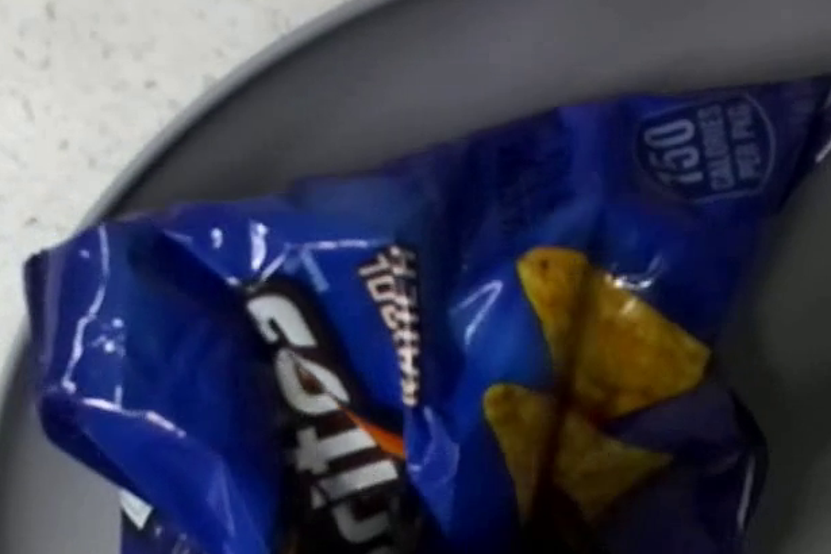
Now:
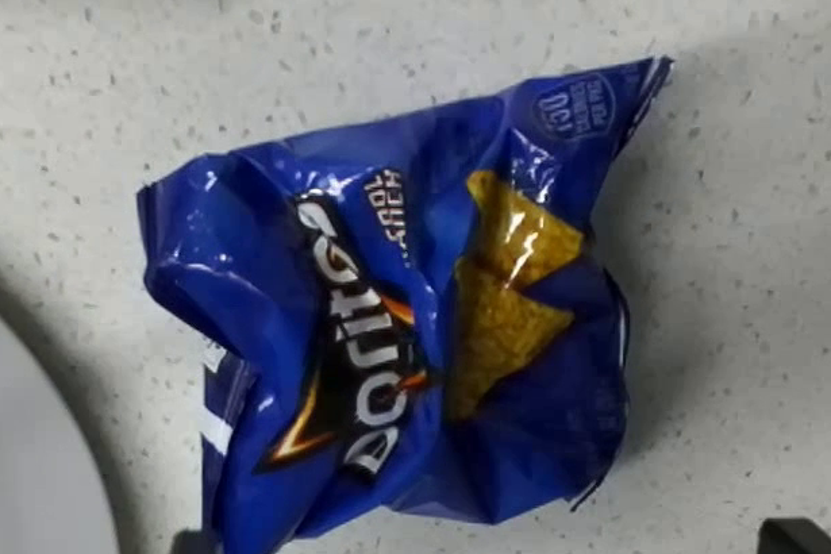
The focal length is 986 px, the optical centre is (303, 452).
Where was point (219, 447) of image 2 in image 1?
moved
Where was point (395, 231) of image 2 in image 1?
moved
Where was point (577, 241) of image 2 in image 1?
moved
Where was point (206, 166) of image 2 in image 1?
moved
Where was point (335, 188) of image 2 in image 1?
moved
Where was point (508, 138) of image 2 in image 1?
moved
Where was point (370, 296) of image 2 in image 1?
moved
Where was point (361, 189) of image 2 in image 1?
moved
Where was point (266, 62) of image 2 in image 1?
out of view
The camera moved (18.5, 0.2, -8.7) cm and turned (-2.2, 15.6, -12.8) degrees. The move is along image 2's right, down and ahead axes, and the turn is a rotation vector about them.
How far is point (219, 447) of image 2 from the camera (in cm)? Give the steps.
Match in image 1: it moved, so can't triangulate
Depth by eye: about 27.6 cm
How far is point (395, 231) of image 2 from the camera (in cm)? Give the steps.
Match in image 1: it moved, so can't triangulate
Depth by eye: about 24.2 cm
